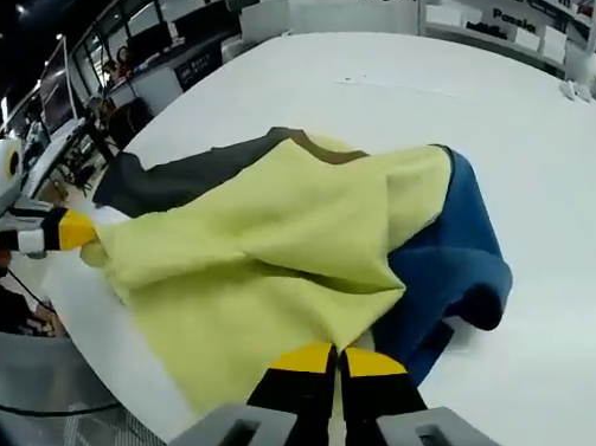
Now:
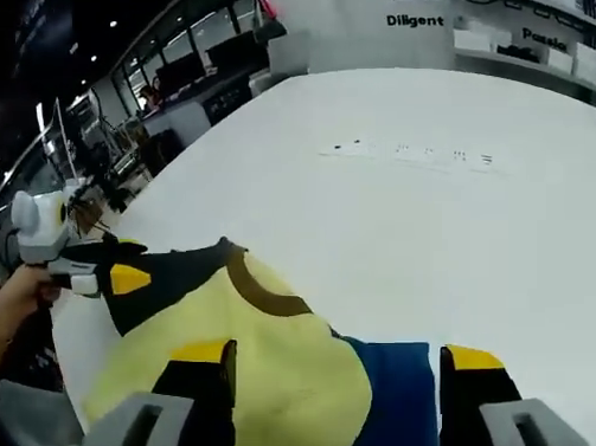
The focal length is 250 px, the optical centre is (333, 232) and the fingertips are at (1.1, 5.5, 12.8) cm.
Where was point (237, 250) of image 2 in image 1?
[295, 130]
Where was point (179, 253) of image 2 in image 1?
[222, 148]
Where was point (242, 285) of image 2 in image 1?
[311, 149]
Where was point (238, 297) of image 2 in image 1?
[310, 157]
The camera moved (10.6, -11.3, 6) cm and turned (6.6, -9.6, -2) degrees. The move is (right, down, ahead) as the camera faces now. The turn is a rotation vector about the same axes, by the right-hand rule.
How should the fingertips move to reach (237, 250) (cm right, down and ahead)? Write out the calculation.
Same point in image 1: (295, 130)
Lens distortion: small
With the camera's turn undone = (295, 130) rotated by (-6.6, 9.6, 2) degrees = (341, 163)
Disparity in x = 341 - 237 = 104 px
Pixels from centre = 341 - 333 = 8 px
Depth = (focal length * move right - pixels from centre * move ahead) / disparity = (250 * 10.6 - 8 * 6) / 104 = (2650 - 48) / 104 = 2602 / 104 = 25.0 cm
Right of the camera ~ -10.1 cm
Down from the camera ~ 1.9 cm
Offset = (right, down, depth) - fingertips = (-10.1, 1.9, 25.0) - (1.1, 5.5, 12.8) = (-11.2, -3.6, 12.2) cm
Would the fingertips close on that exact spot? no
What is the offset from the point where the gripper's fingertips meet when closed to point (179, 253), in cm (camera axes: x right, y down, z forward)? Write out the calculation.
Same point in image 1: (222, 148)
Lens distortion: too large to triangulate
Depth ~ 28.5 cm
Right of the camera ~ -20.4 cm
Down from the camera ~ 2.8 cm
Offset = (right, down, depth) - fingertips = (-20.4, 2.8, 28.5) - (1.1, 5.5, 12.8) = (-21.5, -2.7, 15.7) cm
Would the fingertips close on that exact spot? no
